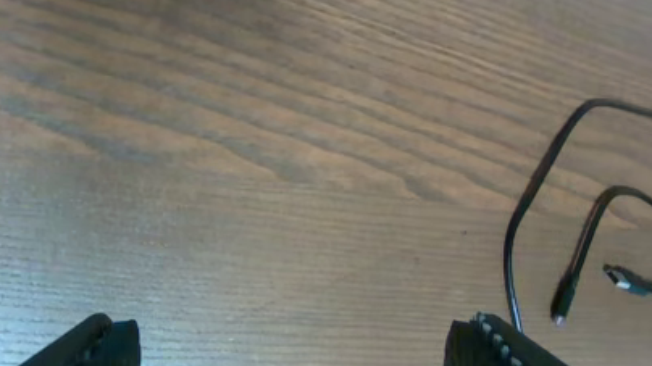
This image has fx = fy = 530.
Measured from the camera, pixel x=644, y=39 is 40.3 cm away.
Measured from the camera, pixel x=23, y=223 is 22.2 cm away.
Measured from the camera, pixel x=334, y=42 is 28.7 cm away.
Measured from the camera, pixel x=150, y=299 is 24.8 cm away.
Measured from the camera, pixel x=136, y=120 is 24.2 cm away.
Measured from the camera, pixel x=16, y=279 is 22.2 cm away.
